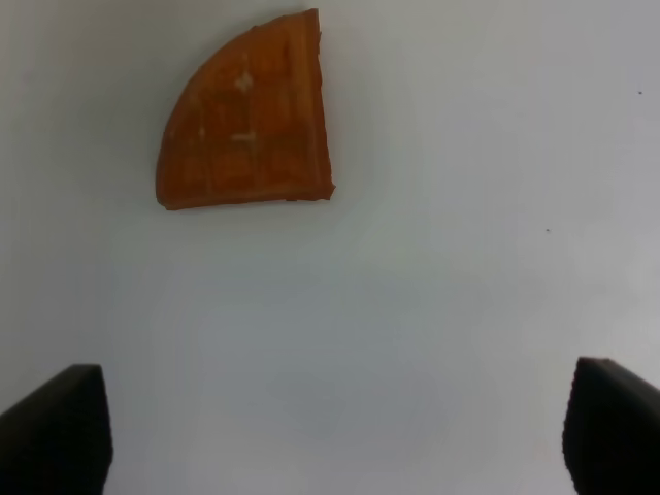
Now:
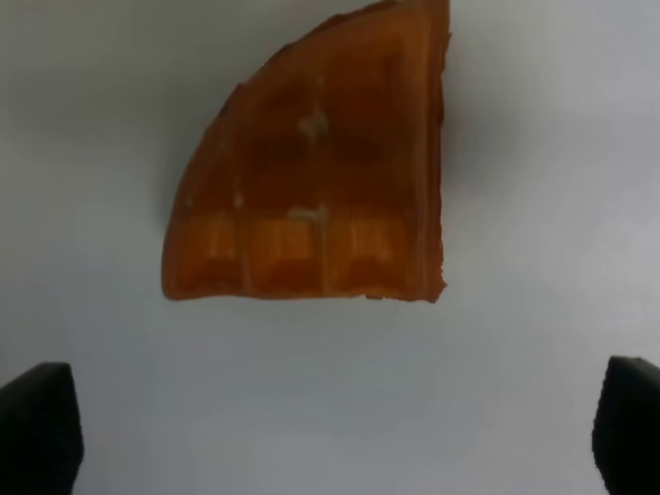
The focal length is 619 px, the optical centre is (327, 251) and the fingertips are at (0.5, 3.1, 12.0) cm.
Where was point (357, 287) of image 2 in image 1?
[276, 182]
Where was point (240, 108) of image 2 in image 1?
[202, 76]
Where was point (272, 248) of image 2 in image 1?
[223, 161]
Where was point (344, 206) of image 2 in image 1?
[264, 130]
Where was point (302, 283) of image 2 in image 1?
[243, 183]
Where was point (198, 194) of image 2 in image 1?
[178, 129]
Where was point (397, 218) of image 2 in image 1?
[296, 135]
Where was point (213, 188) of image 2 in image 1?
[187, 125]
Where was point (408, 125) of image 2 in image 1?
[299, 80]
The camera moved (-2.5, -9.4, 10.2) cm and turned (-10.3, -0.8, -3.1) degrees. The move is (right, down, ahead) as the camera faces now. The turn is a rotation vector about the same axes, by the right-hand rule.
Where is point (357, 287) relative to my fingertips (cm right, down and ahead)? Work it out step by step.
In image 1: (276, 182)
Lens distortion: small
Without the rotation = (276, 182) rotated by (10.3, 0.8, 3.1) degrees = (290, 63)
Parallax in y = 63 - 287 = -224 px
Pixels from centre = 63 - 251 = -188 px
Depth = (focal length * move down - pixels from centre * move ahead) / parallax = (619 * (-9.4) - (-188) * 10.2) / (-224) = (-5818.6 - (-1917.6)) / (-224) = -3901 / (-224) = 17.4 cm
Right of the camera = (x - centre x) * depth / focal length = (357 - 327) * 17.4 / 619 = 0.8 cm
Down from the camera = (y - centre y) * depth / focal length = (287 - 251) * 17.4 / 619 = 1.0 cm
Offset = (right, down, depth) - fingertips = (0.8, 1.0, 17.4) - (0.5, 3.1, 12.0) = (0.3, -2.1, 5.4) cm
Would the fingertips close on that exact spot? no
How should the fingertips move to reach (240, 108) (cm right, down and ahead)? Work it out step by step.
In image 1: (202, 76)
Lens distortion: small
Without the rotation = (202, 76) rotated by (10.3, 0.8, 3.1) degrees = (216, -58)
Parallax in y = -58 - 108 = -166 px
Pixels from centre = -58 - 251 = -309 px
Depth = (focal length * move down - pixels from centre * move ahead) / parallax = (619 * (-9.4) - (-309) * 10.2) / (-166) = (-5818.6 - (-3151.8)) / (-166) = -2666.8 / (-166) = 16.1 cm
Right of the camera = (x - centre x) * depth / focal length = (240 - 327) * 16.1 / 619 = -2.3 cm
Down from the camera = (y - centre y) * depth / focal length = (108 - 251) * 16.1 / 619 = -3.7 cm
Offset = (right, down, depth) - fingertips = (-2.3, -3.7, 16.1) - (0.5, 3.1, 12.0) = (-2.8, -6.8, 4.1) cm
Would the fingertips close on that exact spot? no
